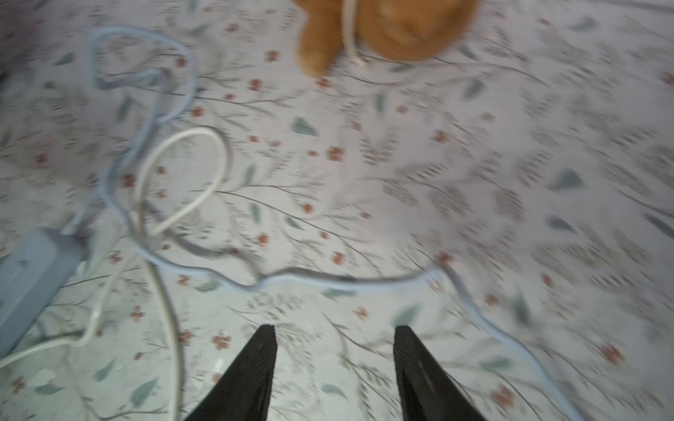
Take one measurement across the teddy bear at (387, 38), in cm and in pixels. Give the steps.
Real size ≈ 14.7 cm
Edges: (301, 38), (456, 38)
Size in pixels = 456 - 301 = 155 px
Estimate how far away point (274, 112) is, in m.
0.269
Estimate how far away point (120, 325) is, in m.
0.236
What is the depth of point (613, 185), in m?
0.214
